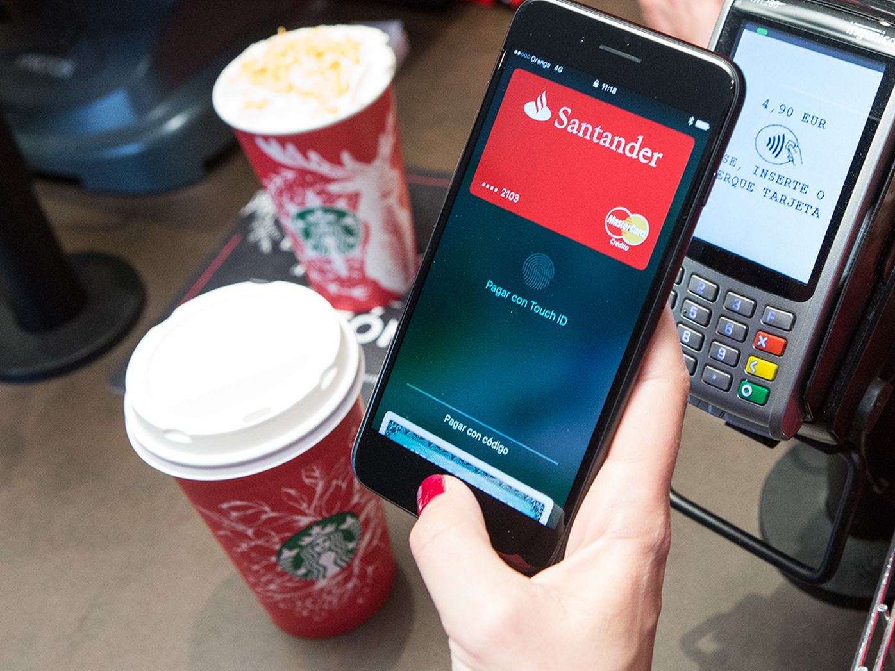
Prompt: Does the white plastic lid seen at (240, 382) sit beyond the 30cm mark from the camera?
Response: Yes

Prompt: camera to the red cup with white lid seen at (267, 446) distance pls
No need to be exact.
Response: 41cm

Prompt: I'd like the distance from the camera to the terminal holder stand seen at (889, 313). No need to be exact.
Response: 39cm

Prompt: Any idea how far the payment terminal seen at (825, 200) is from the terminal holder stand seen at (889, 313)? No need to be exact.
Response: 4cm

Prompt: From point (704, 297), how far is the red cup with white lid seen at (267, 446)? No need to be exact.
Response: 15cm

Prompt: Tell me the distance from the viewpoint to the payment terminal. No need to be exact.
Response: 38cm

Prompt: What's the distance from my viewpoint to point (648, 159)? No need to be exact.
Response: 37cm

